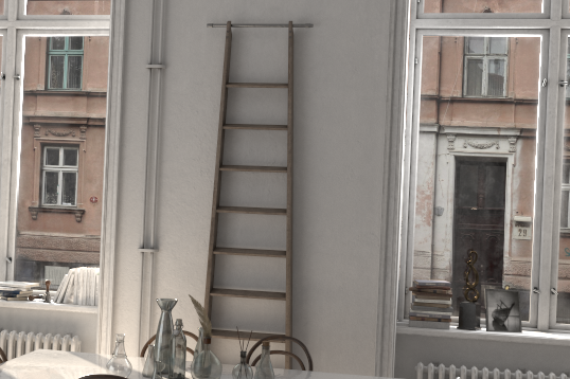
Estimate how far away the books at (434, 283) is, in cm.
590.2
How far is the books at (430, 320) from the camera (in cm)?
588.2
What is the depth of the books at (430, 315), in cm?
588.2
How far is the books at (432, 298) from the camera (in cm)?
589.1
